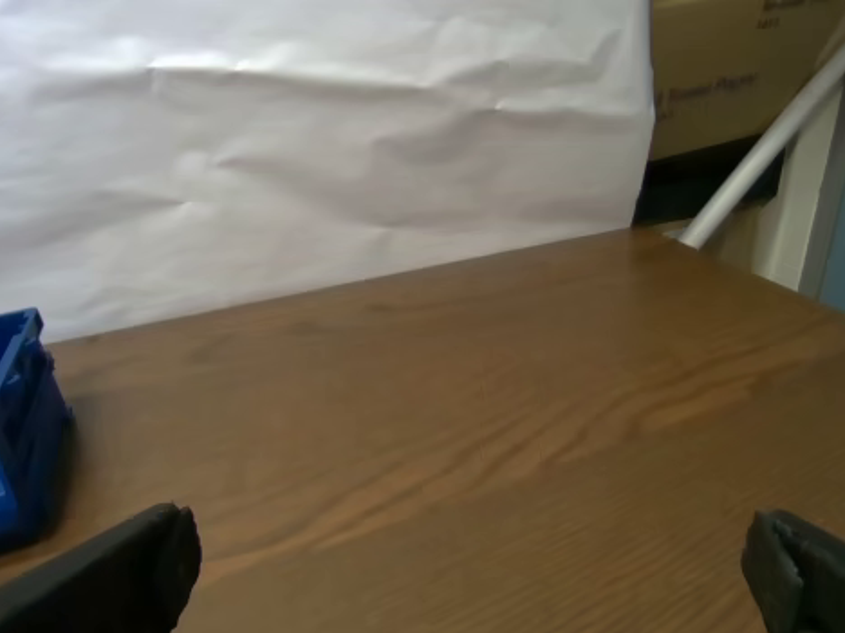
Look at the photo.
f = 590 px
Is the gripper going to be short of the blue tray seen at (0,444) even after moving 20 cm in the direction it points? No
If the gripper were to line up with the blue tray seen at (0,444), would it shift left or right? Left, that's it.
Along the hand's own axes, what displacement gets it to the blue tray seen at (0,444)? It's 25.0 cm left, 12.3 cm down and 16.2 cm forward in the gripper's frame.
